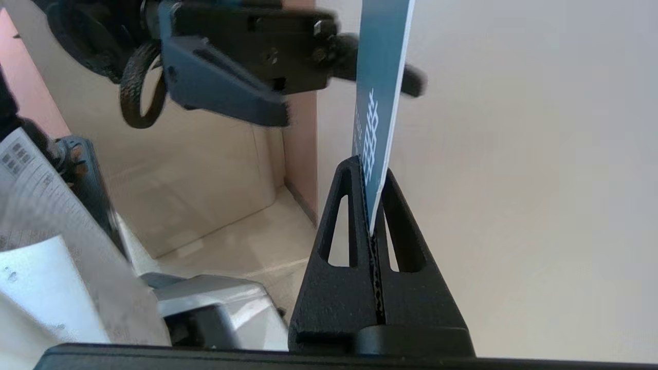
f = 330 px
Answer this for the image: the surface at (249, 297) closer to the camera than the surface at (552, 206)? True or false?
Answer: false
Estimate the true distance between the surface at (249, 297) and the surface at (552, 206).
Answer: 58.1 cm
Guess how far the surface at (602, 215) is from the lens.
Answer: 27.4 cm
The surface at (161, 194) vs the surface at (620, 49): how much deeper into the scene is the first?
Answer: 62.0 cm
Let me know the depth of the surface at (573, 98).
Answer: 25.5 cm
